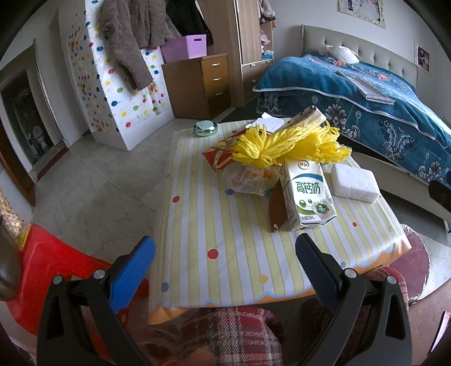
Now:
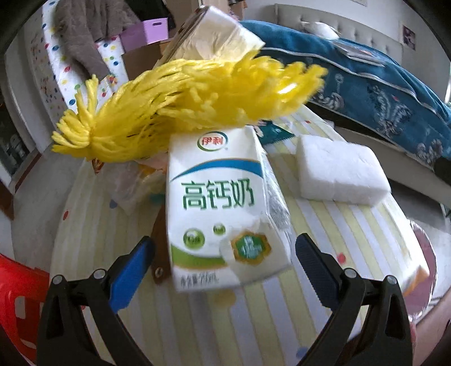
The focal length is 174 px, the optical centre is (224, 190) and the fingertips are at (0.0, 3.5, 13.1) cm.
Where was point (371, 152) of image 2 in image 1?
[371, 173]
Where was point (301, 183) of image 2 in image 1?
[334, 188]
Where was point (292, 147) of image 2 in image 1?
[328, 169]
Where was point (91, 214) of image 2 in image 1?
[210, 198]
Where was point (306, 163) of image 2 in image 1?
[337, 178]
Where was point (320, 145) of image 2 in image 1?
[344, 169]
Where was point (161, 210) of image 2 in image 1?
[272, 196]
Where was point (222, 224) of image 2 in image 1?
[310, 199]
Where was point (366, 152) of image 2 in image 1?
[368, 173]
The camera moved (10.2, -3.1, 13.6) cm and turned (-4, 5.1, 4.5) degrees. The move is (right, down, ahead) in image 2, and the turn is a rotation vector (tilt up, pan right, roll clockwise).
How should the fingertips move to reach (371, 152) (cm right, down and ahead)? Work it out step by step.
Match in image 1: (371, 173)
Lens distortion: too large to triangulate
Estimated depth ≈ 14.3 cm
Right of the camera ≈ 16.8 cm
Down from the camera ≈ -4.4 cm
From the fingertips = (right, down, depth) - fingertips = (16.8, -4.4, 14.3) - (0.0, 3.5, 13.1) = (16.8, -7.9, 1.2) cm
Between the fingers? no
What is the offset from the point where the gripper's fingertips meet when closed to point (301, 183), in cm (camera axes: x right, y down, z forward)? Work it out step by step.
Match in image 1: (334, 188)
Lens distortion: too large to triangulate
Estimated depth ≈ 14.4 cm
Right of the camera ≈ 6.8 cm
Down from the camera ≈ -0.5 cm
From the fingertips = (right, down, depth) - fingertips = (6.8, -0.5, 14.4) - (0.0, 3.5, 13.1) = (6.8, -4.0, 1.3) cm
Between the fingers? no
